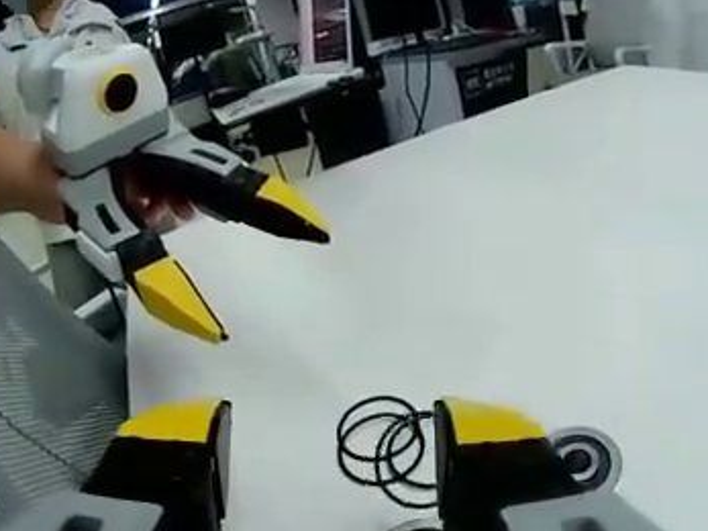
what depth is the spot at (129, 342) at
Give it in centimetres.
33.9 centimetres
How far does the spot at (607, 374) lie from the point of view of this shot? Give it in centimetres.
20.7 centimetres
how far is it the spot at (525, 321) to the spot at (298, 213)
Give it in centimetres.
15.9 centimetres
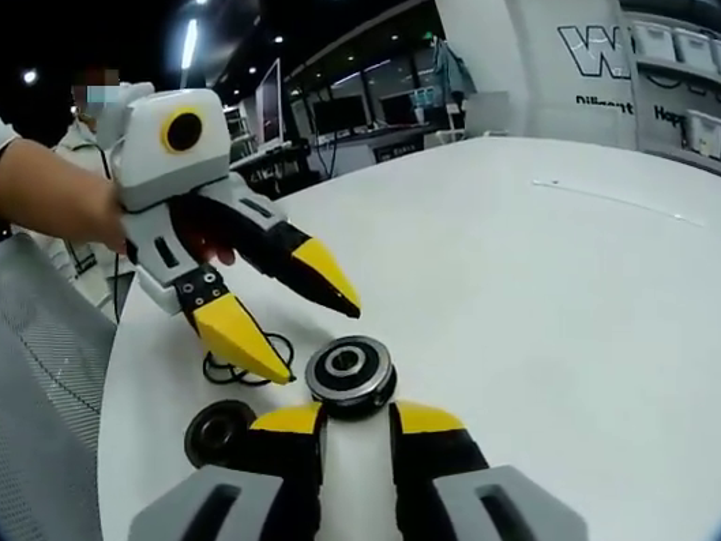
what depth is the spot at (446, 278) at
Give it in centimetres.
21.1 centimetres
How far does the spot at (483, 215) lie from the point of view of this shot? Give it in centimetres.
29.8 centimetres
how far is it the spot at (532, 420) to the spot at (556, 168)
Give it in centimetres.
51.7 centimetres
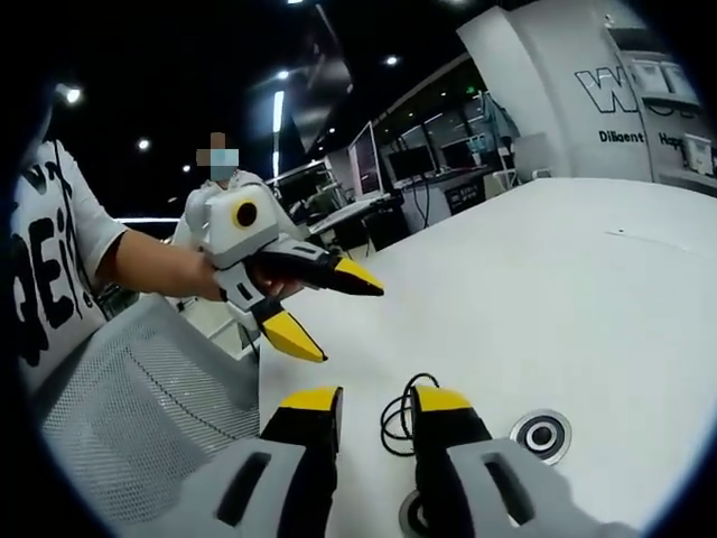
what depth is the spot at (251, 98) at
Give it in centimetres.
212.1 centimetres
How far does the spot at (459, 146) lie from the point of view of this shot? Give it in centimetres.
270.2 centimetres
how far is it the spot at (459, 146) to the spot at (251, 98)
Give it in centimetres.
283.7 centimetres
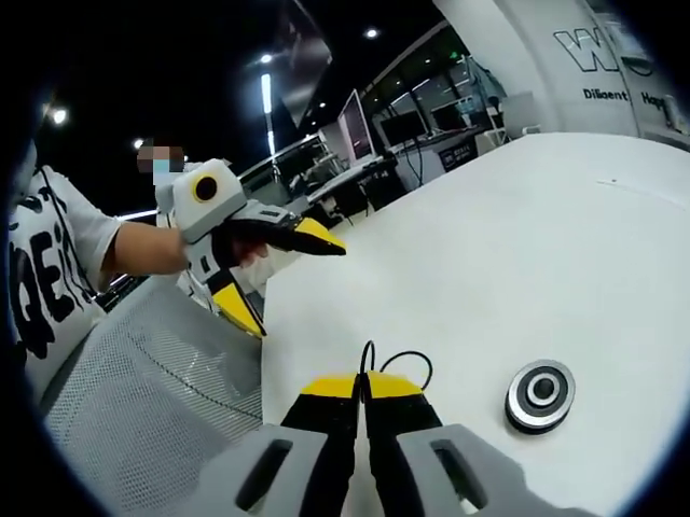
what depth is the spot at (424, 308) at
Give it in centimetres.
21.0 centimetres
How far does the spot at (380, 315) lie from the point of view of this shot? Give it in centimetres.
23.4 centimetres
how far is it the spot at (435, 266) to the spot at (380, 315)
Give it in centimetres.
8.9 centimetres
